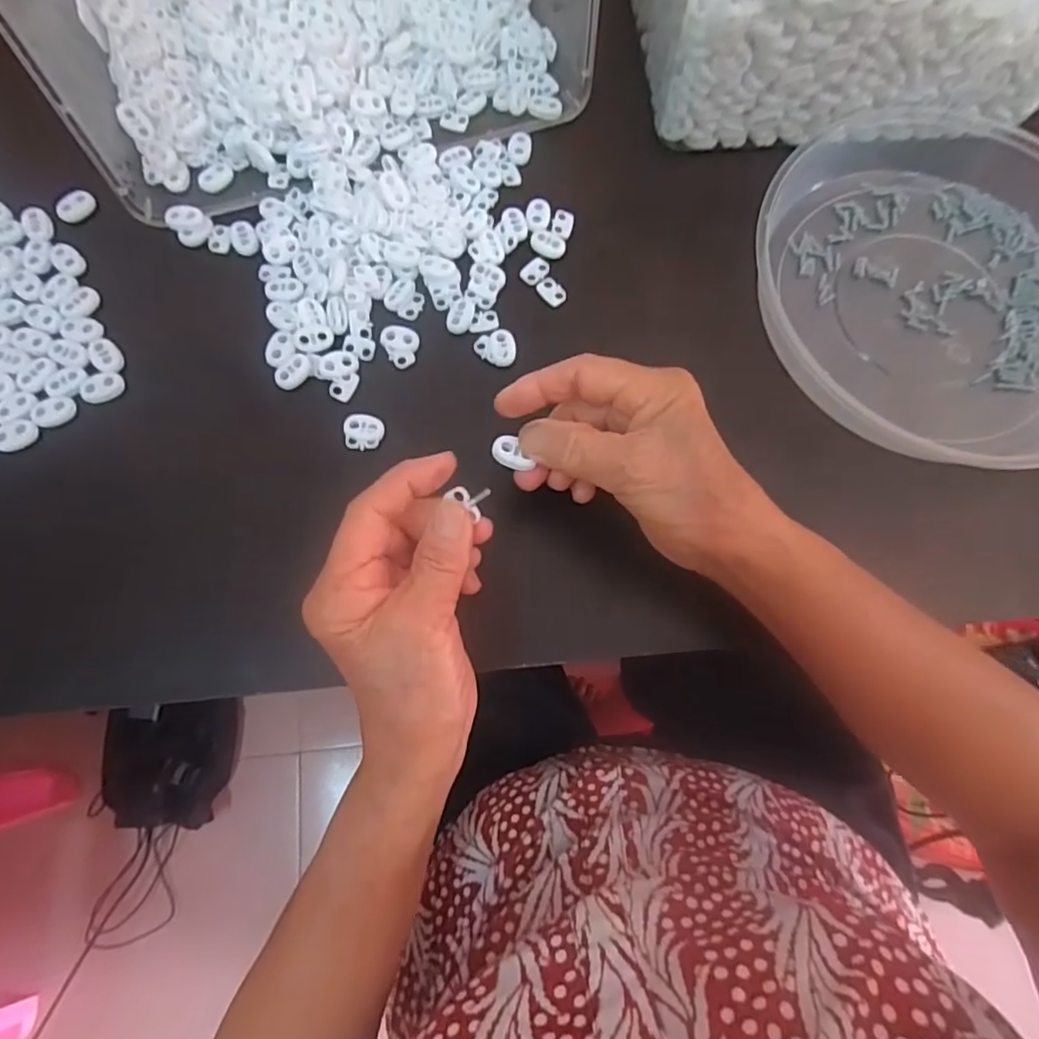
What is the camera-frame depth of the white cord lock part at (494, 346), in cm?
34.7
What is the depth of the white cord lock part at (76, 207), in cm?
35.8
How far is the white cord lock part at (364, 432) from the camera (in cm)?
32.8
